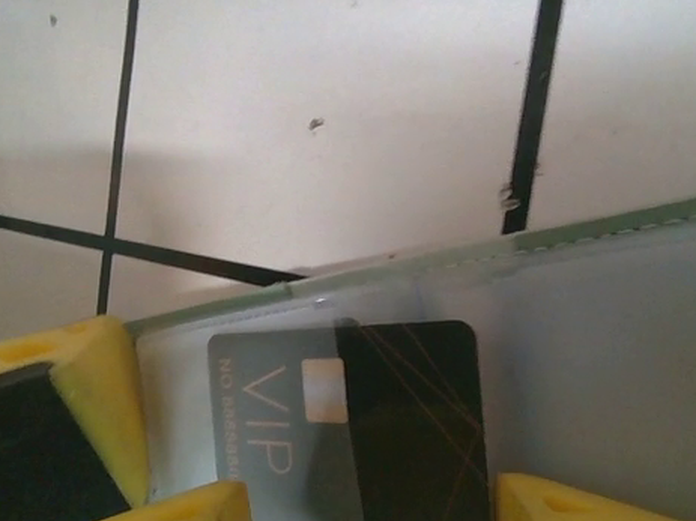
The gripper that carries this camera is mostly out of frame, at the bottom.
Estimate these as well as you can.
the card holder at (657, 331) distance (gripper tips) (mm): 51
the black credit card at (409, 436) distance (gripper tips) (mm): 14
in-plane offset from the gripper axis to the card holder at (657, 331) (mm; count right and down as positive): [41, -29]
